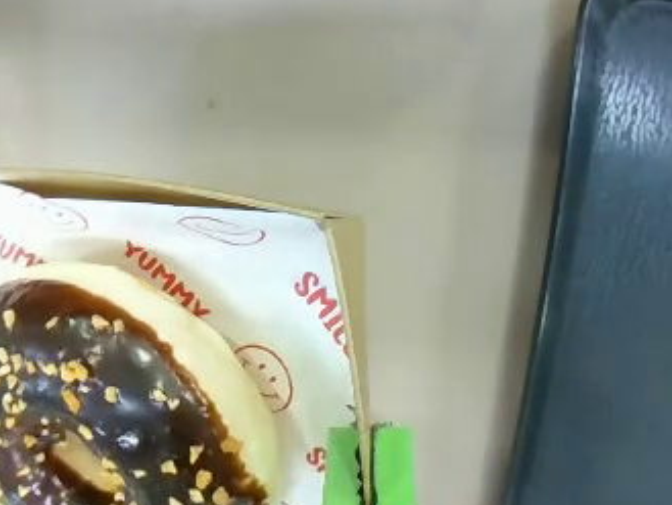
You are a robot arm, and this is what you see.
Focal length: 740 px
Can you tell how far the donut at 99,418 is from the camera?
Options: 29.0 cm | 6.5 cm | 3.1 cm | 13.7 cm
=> 13.7 cm
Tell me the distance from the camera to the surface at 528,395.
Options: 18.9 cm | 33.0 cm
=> 33.0 cm
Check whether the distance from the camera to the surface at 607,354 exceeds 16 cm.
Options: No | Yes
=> Yes
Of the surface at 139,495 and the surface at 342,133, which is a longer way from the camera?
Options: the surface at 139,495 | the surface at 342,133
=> the surface at 342,133
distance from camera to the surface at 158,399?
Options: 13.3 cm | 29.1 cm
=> 13.3 cm
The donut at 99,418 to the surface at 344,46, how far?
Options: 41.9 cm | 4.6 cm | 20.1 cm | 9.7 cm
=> 20.1 cm
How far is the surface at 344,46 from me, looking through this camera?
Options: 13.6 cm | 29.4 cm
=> 29.4 cm
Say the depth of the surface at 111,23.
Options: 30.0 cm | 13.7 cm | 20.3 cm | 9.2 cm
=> 30.0 cm
